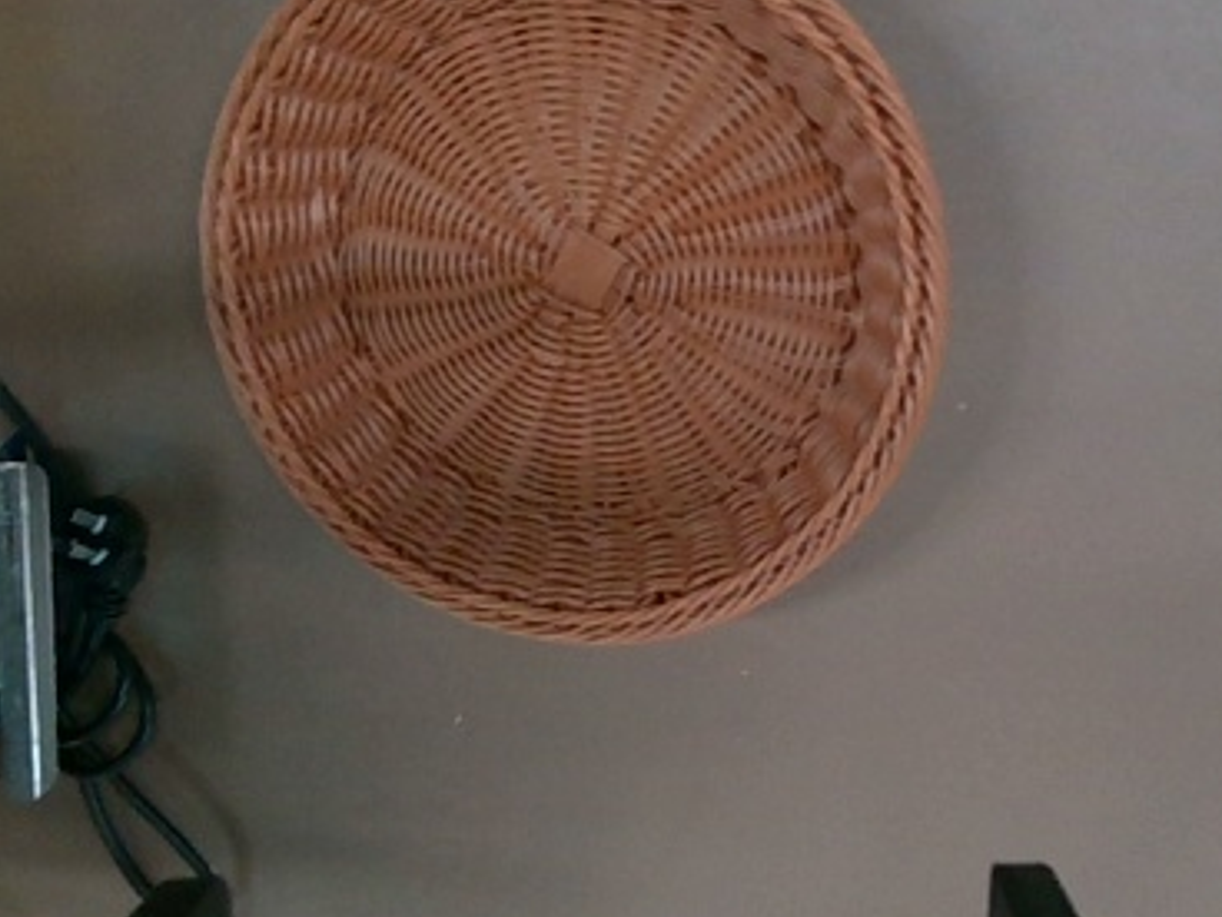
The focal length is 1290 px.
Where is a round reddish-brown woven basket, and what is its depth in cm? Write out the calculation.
Position in the image: (576, 264)
Endpoints: (207, 259), (944, 259)
Size in the image = 944 - 207 = 737 px
Real size: about 28.8 cm
Distance = focal length * real size / size in the image = 1290 * 28.8 / 737 = 50.4 cm
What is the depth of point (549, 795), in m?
0.617
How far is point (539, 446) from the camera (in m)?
0.558
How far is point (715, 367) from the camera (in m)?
0.537
